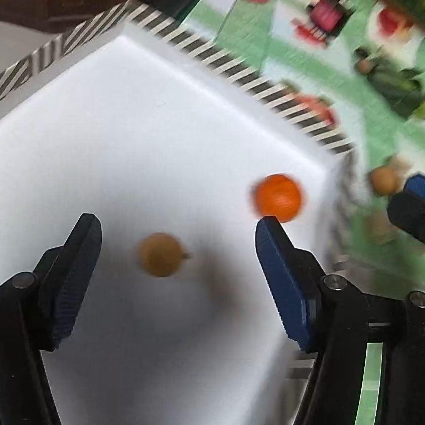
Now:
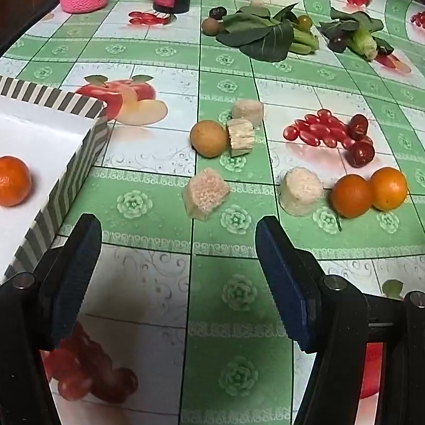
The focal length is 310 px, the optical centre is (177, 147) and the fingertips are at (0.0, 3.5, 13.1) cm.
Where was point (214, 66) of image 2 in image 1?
[370, 109]
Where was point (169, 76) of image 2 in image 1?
[344, 107]
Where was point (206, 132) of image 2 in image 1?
[387, 178]
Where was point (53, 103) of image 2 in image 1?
[295, 117]
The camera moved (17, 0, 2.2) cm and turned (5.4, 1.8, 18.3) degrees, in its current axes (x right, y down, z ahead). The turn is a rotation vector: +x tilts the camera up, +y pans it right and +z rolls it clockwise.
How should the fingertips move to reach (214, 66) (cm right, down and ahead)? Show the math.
Same point in image 1: (370, 109)
Lens distortion: too large to triangulate
Depth ≈ 32.7 cm
Right of the camera ≈ 4.0 cm
Down from the camera ≈ -8.8 cm
From the fingertips = (right, down, depth) - fingertips = (4.0, -8.8, 32.7) - (0.0, 3.5, 13.1) = (4.0, -12.3, 19.6) cm
Would closing now pinch that exact spot? no
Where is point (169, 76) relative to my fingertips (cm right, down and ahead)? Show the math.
Same point in image 1: (344, 107)
Lens distortion: too large to triangulate
Depth ≈ 30.8 cm
Right of the camera = (x - centre x) * depth / focal length = (169 - 177) * 30.8 / 310 = -0.8 cm
Down from the camera = (y - centre y) * depth / focal length = (76 - 147) * 30.8 / 310 = -7.1 cm
From the fingertips = (right, down, depth) - fingertips = (-0.8, -7.1, 30.8) - (0.0, 3.5, 13.1) = (-0.8, -10.6, 17.7) cm
Would closing now pinch that exact spot? no
